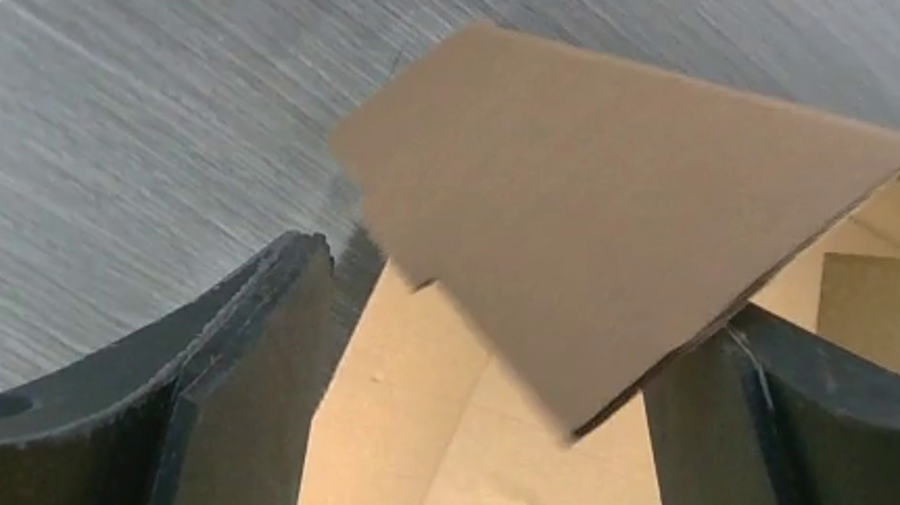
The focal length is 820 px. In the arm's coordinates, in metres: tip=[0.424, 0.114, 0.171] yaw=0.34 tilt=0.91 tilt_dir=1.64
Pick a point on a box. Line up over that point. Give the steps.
Box: pixel (575, 209)
Spot straight below the gripper: (478, 257)
Error right in the picture ≈ 0.014 m
Error up in the picture ≈ 0.009 m
Picture right, in the arm's axes = (cos(yaw), sin(yaw)) = (cos(0.34), sin(0.34)) = (0.943, 0.333)
Picture up, in the arm's axes = (-sin(yaw), cos(yaw)) = (-0.333, 0.943)
Move = error right · picture right + error up · picture up = 0.014 · (0.943, 0.333) + 0.009 · (-0.333, 0.943) = (0.010, 0.013) m
Goal = tip + move = (0.424, 0.114) + (0.010, 0.013) = (0.434, 0.127) m
Distance to move = √(0.010² + 0.013²) = 0.016 m
Lined up before the move (within 0.02 m)? 0.016 < 0.02, so yes
